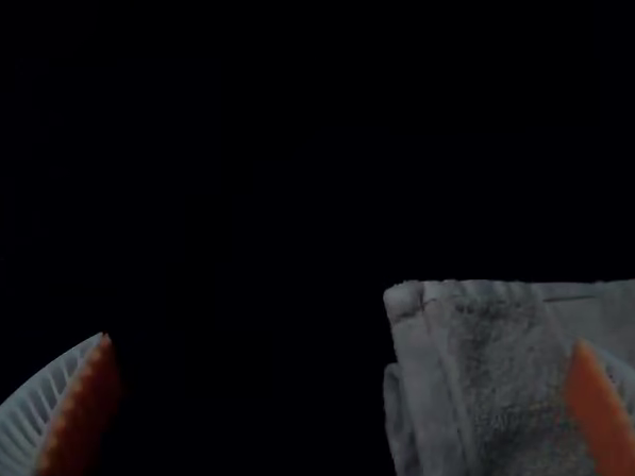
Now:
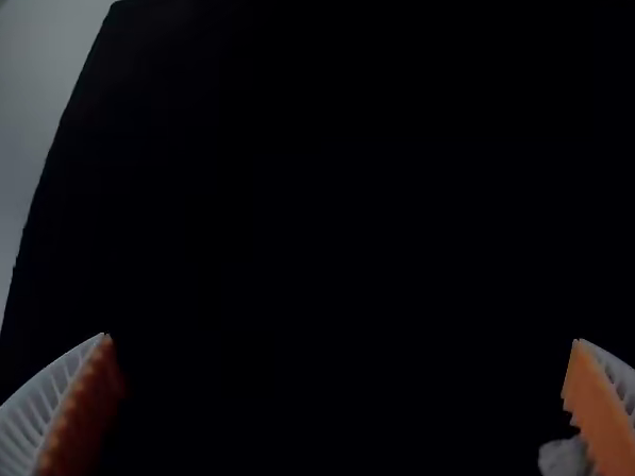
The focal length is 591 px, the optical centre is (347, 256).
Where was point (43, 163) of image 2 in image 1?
out of view
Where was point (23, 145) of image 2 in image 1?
out of view
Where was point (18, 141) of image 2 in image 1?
out of view
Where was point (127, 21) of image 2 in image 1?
out of view
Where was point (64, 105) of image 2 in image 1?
out of view
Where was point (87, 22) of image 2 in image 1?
out of view
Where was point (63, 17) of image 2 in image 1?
out of view
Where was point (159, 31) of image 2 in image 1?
out of view
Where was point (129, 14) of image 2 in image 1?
out of view
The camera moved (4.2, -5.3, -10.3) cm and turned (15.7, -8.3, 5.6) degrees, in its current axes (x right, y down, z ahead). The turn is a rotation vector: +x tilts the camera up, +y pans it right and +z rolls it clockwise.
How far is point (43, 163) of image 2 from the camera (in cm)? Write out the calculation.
Same point in image 1: out of view, so can't triangulate
Depth ≈ 44.5 cm
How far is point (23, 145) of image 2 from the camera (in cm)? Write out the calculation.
Same point in image 1: out of view, so can't triangulate
Depth ≈ 46.3 cm
